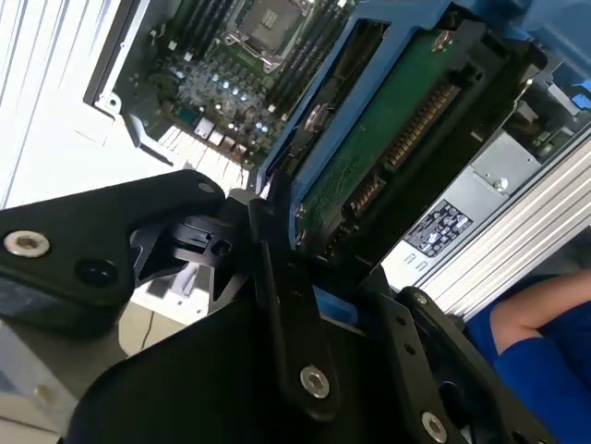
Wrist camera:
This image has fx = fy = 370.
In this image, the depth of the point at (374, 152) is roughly 4 in.
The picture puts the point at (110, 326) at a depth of 3 in.
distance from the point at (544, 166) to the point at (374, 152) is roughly 14 in
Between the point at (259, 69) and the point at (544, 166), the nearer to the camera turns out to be the point at (544, 166).
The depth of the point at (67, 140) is 16 in.
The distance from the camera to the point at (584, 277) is 36 in.
